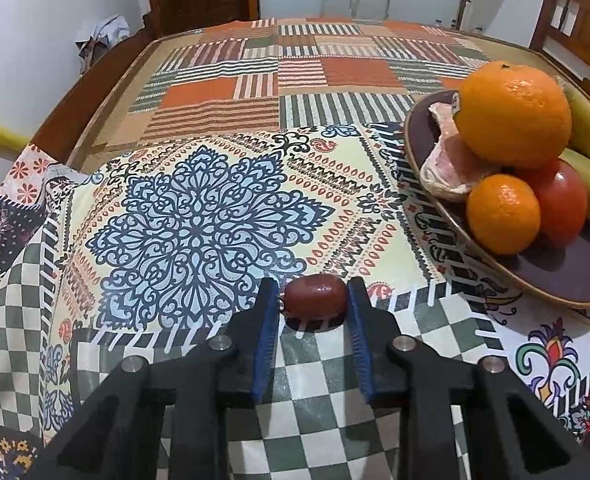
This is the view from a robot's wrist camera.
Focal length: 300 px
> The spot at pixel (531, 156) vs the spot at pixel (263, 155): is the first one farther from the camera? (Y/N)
N
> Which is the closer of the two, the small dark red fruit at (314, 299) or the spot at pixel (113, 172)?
the small dark red fruit at (314, 299)
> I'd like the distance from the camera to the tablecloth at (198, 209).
16.5 centimetres
